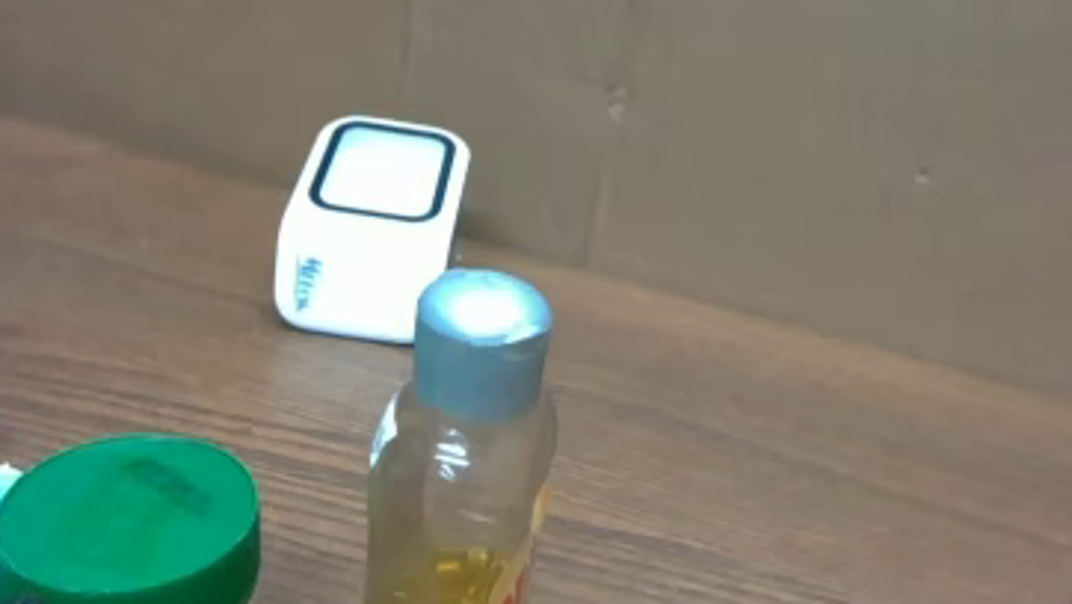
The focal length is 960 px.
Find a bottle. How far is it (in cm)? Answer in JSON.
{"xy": [469, 430], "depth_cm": 21.7}
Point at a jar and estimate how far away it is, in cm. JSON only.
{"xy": [125, 528], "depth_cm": 24.6}
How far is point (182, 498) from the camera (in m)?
0.260
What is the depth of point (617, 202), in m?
0.640
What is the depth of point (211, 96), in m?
0.709
